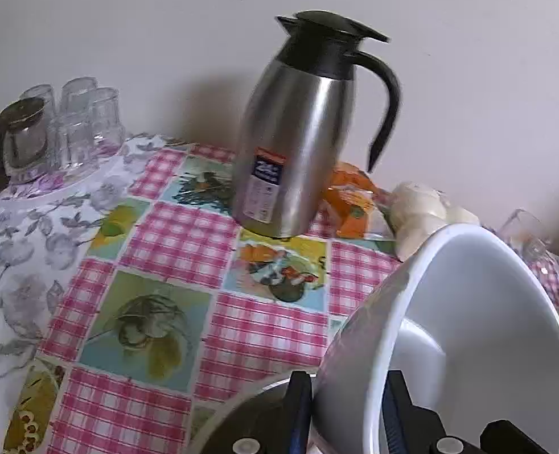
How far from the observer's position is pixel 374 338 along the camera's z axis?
0.08 m

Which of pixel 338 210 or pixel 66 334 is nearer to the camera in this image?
pixel 66 334

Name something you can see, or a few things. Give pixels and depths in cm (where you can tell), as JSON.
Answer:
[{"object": "large white bowl", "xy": [471, 343], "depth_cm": 13.6}, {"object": "steel thermos jug", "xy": [300, 129], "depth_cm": 36.2}, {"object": "small glass pot", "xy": [25, 142]}]

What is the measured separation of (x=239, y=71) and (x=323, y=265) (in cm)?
33.8

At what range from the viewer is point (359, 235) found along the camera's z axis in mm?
461

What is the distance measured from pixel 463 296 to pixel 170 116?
56.6 centimetres

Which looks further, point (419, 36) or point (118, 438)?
point (419, 36)

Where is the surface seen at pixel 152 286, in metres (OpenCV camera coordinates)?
(-0.137, 0.058, 0.354)

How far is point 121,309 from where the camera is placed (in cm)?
32.5

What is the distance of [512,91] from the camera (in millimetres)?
468

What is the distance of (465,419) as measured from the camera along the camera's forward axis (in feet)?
0.42

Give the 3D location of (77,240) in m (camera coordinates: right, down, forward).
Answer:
(-0.249, 0.004, 0.379)

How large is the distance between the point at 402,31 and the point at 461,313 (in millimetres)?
478

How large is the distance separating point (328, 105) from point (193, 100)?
0.964ft

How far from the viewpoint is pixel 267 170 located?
39.0 centimetres

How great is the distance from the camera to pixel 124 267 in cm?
36.2

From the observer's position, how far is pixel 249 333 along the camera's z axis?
1.103 feet

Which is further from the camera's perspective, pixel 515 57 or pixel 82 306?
pixel 515 57
